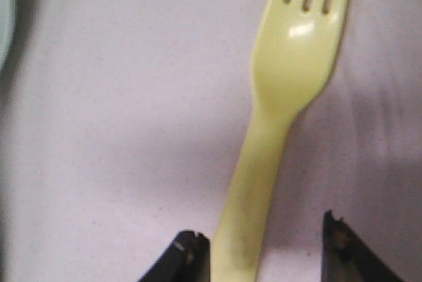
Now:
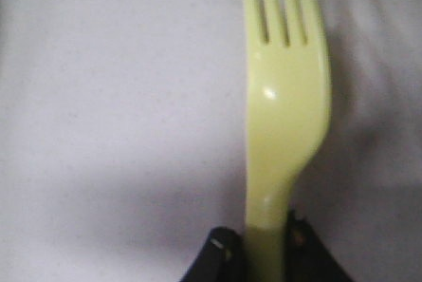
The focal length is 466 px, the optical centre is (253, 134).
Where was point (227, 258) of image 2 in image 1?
on the gripper
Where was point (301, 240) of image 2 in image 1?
on the gripper
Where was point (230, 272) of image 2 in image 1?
on the gripper
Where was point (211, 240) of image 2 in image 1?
on the gripper
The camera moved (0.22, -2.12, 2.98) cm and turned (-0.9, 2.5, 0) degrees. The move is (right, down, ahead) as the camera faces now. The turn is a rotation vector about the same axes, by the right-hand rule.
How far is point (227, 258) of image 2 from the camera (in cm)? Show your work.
Same point in image 1: it moves with the camera, so can't triangulate
Depth ~ 9.5 cm
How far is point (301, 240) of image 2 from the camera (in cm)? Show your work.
Same point in image 1: it moves with the camera, so can't triangulate
Depth ~ 10.2 cm
